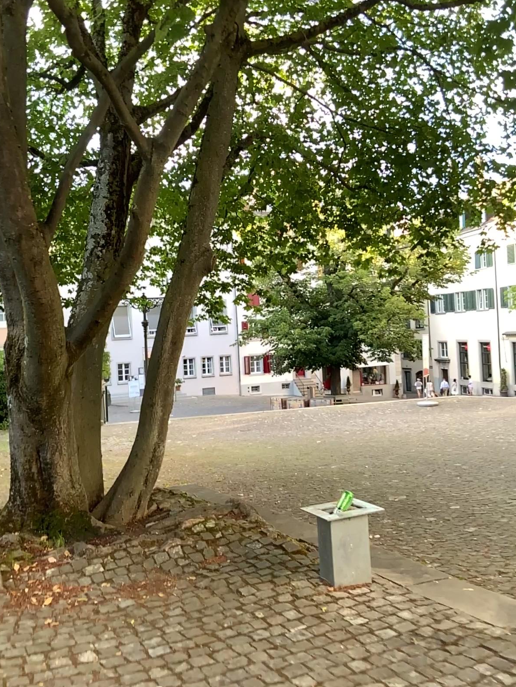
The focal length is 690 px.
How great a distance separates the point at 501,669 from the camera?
285 cm

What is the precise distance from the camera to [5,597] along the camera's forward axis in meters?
3.79

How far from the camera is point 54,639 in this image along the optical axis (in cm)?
327

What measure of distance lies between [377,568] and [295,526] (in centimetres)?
83

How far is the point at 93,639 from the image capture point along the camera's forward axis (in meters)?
3.26

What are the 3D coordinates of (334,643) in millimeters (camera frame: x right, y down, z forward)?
(338, 1325, 3130)

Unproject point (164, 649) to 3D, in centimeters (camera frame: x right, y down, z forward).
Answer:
(-41, 136, 313)

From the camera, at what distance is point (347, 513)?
13.2 feet

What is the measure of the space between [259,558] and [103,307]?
1850mm

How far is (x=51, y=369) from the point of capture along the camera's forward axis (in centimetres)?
471

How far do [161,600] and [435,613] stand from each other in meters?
1.40

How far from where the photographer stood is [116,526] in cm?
488

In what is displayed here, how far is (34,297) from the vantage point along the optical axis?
4405mm

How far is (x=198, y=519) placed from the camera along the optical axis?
5.02 metres

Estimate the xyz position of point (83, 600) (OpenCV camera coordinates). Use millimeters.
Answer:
(-934, 1378, 3758)

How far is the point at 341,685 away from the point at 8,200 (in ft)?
9.79
